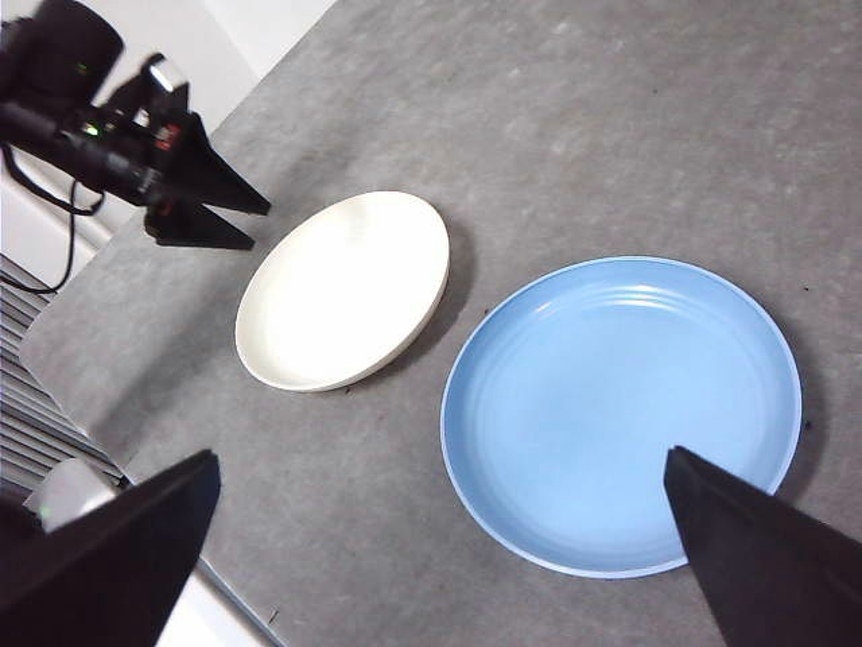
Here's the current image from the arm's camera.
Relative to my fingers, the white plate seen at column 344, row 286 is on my left.
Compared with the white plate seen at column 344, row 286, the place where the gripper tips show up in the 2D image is lower.
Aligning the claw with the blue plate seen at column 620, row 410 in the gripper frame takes 10.4 centimetres to the right and 10.6 centimetres down.
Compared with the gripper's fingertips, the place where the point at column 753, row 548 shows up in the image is lower.
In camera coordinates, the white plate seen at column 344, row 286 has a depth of 52.8 centimetres.
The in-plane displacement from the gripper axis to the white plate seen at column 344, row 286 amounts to 8.5 centimetres to the left and 9.1 centimetres down.
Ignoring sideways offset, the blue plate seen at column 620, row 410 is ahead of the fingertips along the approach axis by 21.0 centimetres.
